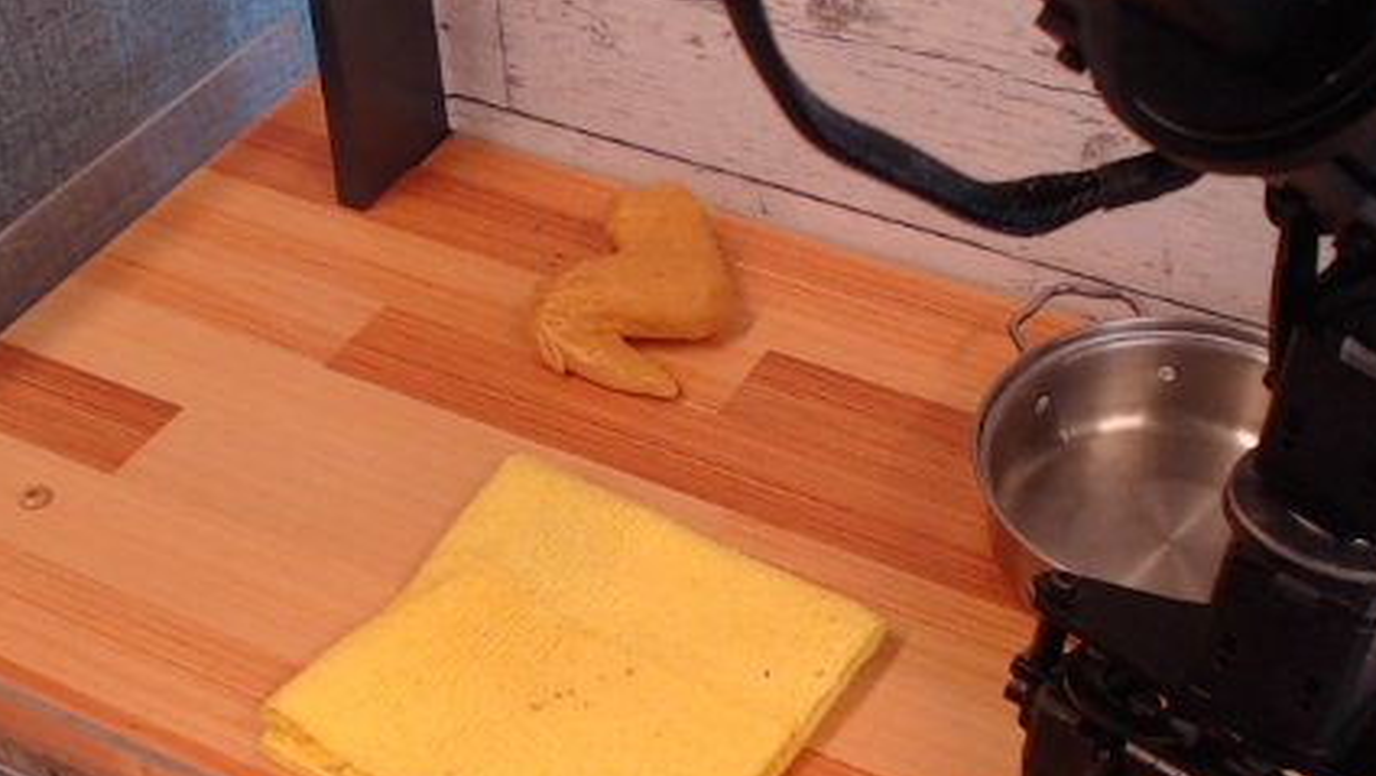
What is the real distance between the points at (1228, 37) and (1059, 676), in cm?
19.0
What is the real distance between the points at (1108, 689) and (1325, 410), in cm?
8.4
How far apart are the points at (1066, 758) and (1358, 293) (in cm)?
10.9
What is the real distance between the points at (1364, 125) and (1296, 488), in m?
0.11
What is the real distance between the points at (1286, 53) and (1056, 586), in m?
0.17
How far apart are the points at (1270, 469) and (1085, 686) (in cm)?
6.9
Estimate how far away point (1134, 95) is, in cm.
24.6
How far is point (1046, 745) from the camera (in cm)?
38.8
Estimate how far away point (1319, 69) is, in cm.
22.5
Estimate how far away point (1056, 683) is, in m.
0.39
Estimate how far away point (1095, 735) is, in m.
0.38
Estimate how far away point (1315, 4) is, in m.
0.22
